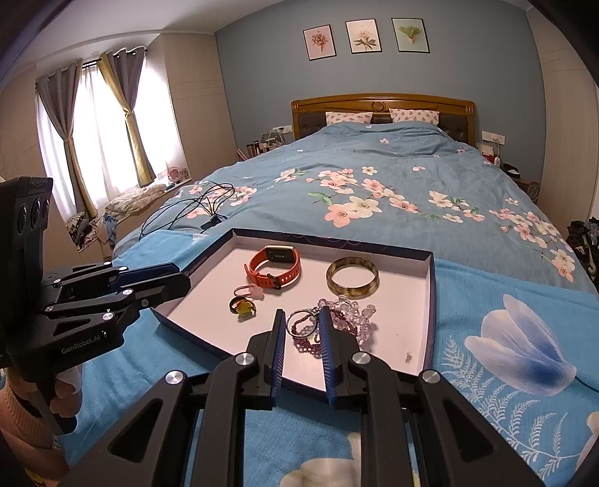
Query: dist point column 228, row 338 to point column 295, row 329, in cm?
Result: 7.2 centimetres
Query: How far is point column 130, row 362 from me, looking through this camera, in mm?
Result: 199 millimetres
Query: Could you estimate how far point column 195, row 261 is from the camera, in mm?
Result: 303 millimetres
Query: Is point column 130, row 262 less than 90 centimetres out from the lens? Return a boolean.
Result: True
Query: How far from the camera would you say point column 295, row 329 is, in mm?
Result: 218 millimetres
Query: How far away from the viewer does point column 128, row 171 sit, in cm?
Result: 185.0 centimetres
